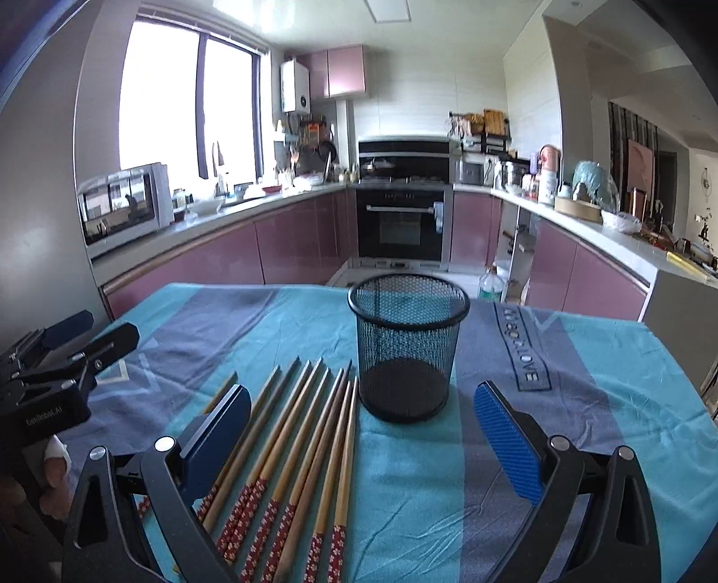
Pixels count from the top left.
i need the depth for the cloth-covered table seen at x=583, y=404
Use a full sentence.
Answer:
The camera sees the cloth-covered table seen at x=583, y=404 at a depth of 18.8 cm.
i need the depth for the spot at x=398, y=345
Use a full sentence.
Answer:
The camera sees the spot at x=398, y=345 at a depth of 17.0 cm.
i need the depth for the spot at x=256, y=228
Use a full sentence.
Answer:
The camera sees the spot at x=256, y=228 at a depth of 108.0 cm.
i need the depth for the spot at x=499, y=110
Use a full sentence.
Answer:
The camera sees the spot at x=499, y=110 at a depth of 192.9 cm.
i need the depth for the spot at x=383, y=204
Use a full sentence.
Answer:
The camera sees the spot at x=383, y=204 at a depth of 221.5 cm.
